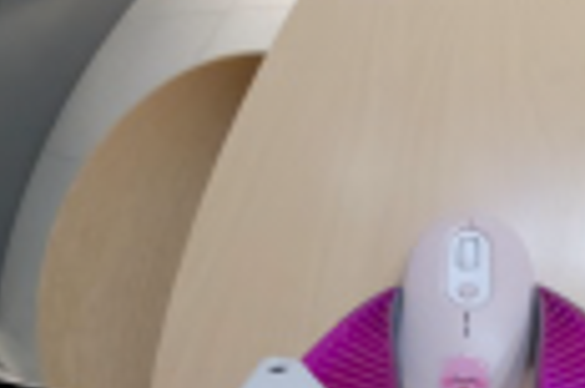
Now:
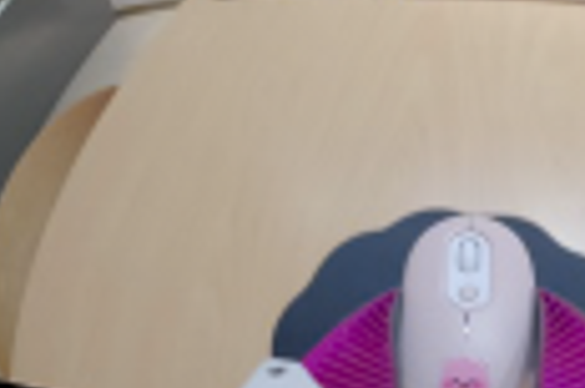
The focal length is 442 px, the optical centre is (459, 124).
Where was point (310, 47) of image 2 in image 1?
[579, 24]
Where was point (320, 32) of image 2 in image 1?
[580, 5]
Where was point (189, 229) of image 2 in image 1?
hidden
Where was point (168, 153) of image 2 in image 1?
[421, 171]
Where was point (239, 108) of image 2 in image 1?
[520, 103]
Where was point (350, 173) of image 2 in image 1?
out of view
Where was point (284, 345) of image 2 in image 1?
out of view
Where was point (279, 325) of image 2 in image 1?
out of view
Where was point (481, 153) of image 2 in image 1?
out of view
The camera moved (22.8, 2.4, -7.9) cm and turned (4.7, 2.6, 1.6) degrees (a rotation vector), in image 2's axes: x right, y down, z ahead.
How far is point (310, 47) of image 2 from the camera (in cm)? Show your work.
In image 1: (579, 24)
Lens distortion: too large to triangulate
Depth by eye: about 42.3 cm
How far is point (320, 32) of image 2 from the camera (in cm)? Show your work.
In image 1: (580, 5)
Lens distortion: too large to triangulate
Depth by eye: about 44.0 cm
